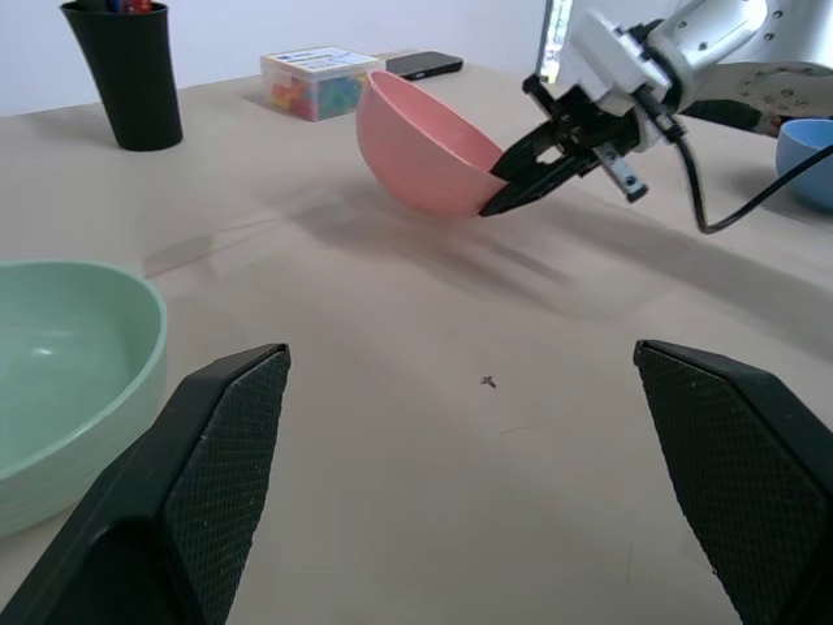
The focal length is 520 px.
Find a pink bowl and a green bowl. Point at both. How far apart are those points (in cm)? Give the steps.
Pink bowl: pixel (426, 155), depth: about 33.4 cm
Green bowl: pixel (111, 332), depth: about 24.5 cm
Gap across the image: about 19.0 cm
Depth gap = 33.4 - 24.5 = 8.9 cm
Total distance = sqrt(gap across the image^2 + depth gap^2) = sqrt(19.0^2 + 8.9^2) = 21.0 cm
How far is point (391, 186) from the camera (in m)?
0.371
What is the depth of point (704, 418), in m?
0.079
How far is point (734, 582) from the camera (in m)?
0.071
